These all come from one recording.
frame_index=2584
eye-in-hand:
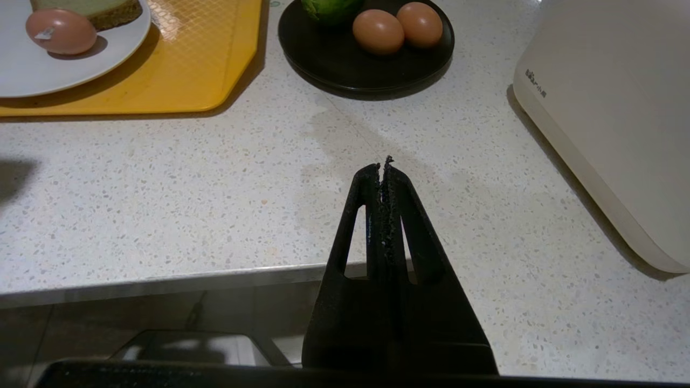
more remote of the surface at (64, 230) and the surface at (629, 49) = the surface at (64, 230)
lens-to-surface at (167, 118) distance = 35 cm
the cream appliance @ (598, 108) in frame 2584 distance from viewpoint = 28 cm
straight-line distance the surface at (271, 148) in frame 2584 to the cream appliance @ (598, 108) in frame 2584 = 28 cm
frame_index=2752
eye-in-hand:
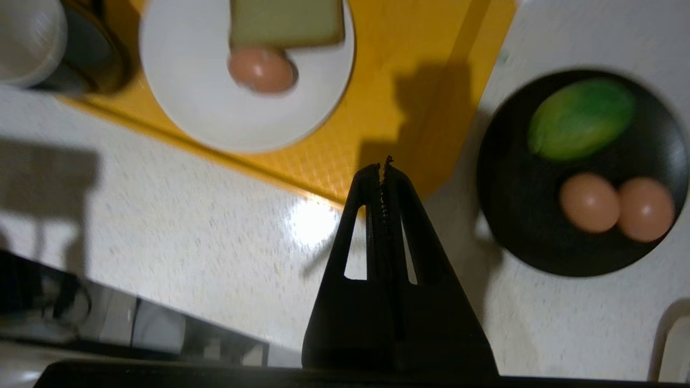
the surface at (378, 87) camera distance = 36 cm
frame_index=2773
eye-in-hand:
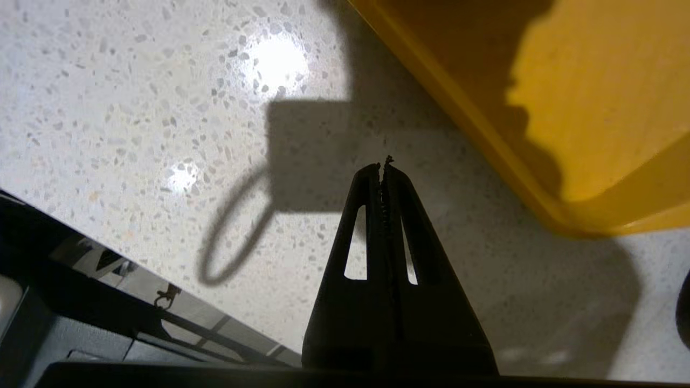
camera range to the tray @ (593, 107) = 16 cm
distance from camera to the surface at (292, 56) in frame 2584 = 39 cm
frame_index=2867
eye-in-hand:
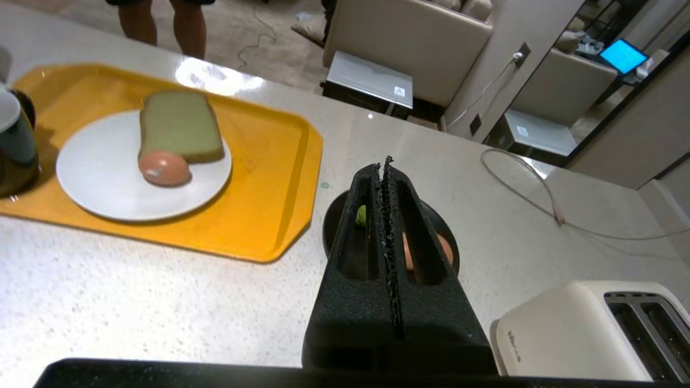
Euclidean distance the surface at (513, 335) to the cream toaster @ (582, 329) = 9 cm
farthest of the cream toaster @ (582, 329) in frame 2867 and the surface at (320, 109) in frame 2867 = the surface at (320, 109) in frame 2867
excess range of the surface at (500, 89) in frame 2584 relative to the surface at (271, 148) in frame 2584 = 6 cm
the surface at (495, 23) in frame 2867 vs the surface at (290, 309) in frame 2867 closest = the surface at (290, 309) in frame 2867
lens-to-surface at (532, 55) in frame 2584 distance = 33 cm
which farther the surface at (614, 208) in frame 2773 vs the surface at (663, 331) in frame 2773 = the surface at (663, 331) in frame 2773
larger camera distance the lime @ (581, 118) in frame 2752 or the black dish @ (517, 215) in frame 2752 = the black dish
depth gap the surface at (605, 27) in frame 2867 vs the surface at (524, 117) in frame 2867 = 180 cm
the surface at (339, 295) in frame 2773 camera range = 8 cm
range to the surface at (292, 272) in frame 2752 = 37 cm
